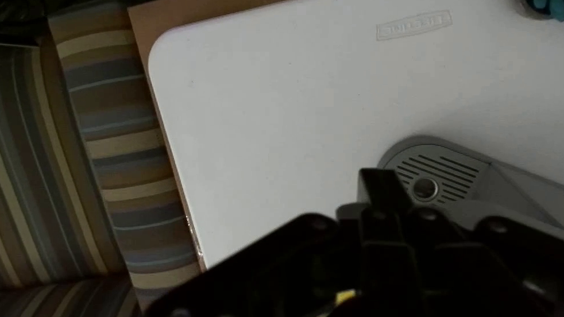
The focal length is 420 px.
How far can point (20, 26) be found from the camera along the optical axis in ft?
2.119

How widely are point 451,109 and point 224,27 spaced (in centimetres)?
26.6

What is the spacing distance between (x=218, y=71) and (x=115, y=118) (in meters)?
0.189

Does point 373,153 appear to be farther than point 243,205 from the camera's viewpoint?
No

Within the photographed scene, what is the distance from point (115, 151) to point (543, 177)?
54.4 cm

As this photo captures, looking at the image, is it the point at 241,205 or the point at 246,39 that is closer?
the point at 246,39

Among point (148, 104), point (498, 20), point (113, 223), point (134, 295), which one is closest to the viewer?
point (498, 20)

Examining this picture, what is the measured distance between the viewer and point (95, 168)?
2.036ft

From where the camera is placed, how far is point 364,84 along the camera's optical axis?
0.460 meters

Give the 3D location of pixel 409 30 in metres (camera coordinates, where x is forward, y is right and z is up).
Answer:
(0.435, 0.134, 0.135)

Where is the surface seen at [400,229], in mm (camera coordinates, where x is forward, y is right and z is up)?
(120, 34, -20)

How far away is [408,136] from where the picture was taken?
1.538ft

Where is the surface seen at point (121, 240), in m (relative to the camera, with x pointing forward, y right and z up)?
(0.647, -0.239, -0.123)

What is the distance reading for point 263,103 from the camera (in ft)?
1.590

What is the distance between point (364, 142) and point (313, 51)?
0.386 ft

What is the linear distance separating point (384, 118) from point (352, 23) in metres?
0.108

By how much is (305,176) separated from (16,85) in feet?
2.045

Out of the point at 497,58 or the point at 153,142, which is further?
the point at 153,142

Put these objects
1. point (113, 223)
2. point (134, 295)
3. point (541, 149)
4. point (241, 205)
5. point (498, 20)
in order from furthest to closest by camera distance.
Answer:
point (134, 295), point (113, 223), point (241, 205), point (541, 149), point (498, 20)

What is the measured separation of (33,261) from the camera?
0.911 metres

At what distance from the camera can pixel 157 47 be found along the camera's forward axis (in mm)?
488

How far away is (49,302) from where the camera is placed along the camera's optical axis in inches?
33.42

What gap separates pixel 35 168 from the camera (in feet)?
2.781
